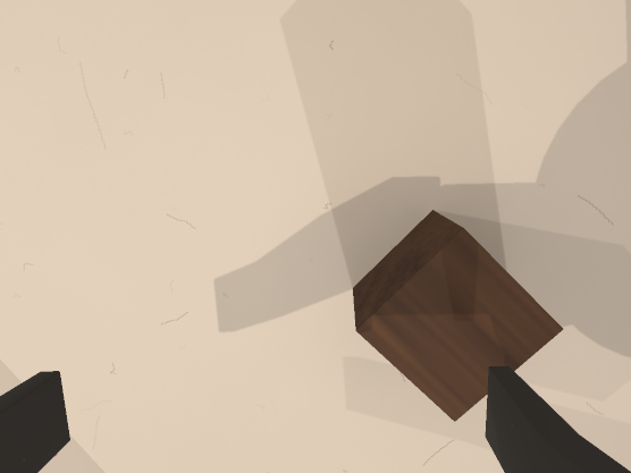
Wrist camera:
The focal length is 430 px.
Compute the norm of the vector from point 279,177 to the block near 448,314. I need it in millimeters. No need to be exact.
about 64mm

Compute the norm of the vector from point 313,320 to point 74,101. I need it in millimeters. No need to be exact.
about 97mm

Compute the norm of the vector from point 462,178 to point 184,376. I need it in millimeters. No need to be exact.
about 110mm

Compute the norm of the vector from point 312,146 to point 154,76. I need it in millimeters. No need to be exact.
about 50mm

